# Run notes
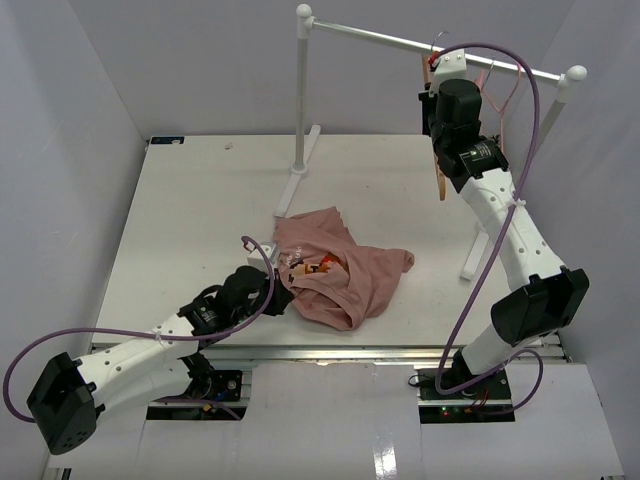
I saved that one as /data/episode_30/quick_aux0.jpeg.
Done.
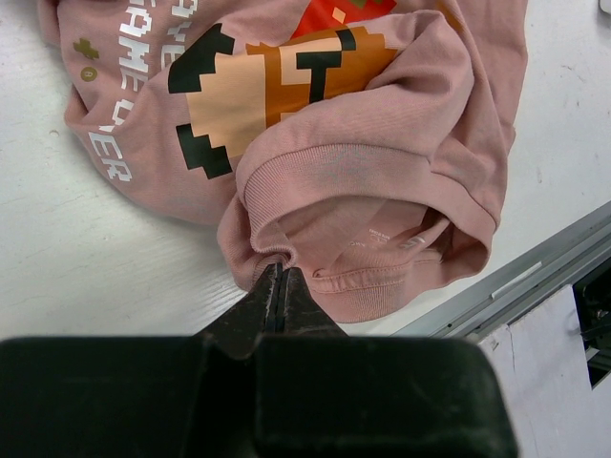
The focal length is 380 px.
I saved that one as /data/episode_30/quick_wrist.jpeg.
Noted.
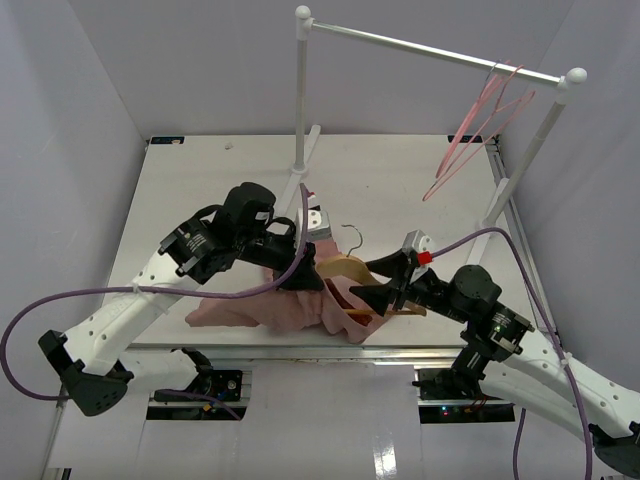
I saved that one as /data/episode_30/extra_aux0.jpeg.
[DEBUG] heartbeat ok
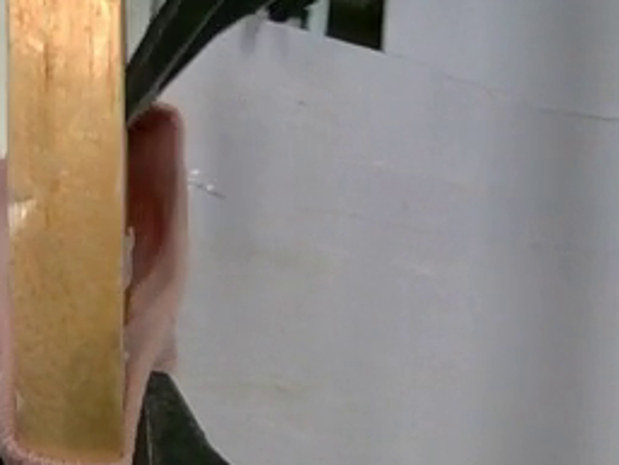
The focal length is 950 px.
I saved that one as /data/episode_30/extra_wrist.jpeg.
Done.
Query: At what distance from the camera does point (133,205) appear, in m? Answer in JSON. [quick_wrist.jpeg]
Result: {"result_m": 0.200}
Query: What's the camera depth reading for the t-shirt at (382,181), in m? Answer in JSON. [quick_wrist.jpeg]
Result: {"result_m": 0.179}
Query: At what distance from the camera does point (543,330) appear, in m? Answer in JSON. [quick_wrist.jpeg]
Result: {"result_m": 0.334}
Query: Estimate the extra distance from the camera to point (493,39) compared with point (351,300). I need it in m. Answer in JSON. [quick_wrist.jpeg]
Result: {"result_m": 0.058}
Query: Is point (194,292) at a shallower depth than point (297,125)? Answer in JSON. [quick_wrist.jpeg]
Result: {"result": false}
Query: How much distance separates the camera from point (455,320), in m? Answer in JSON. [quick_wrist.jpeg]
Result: {"result_m": 0.294}
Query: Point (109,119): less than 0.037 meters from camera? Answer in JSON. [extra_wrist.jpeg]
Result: {"result": false}
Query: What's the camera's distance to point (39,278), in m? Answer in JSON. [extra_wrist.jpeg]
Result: {"result_m": 0.089}
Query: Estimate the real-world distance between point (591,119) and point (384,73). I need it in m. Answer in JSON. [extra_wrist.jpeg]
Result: {"result_m": 0.135}
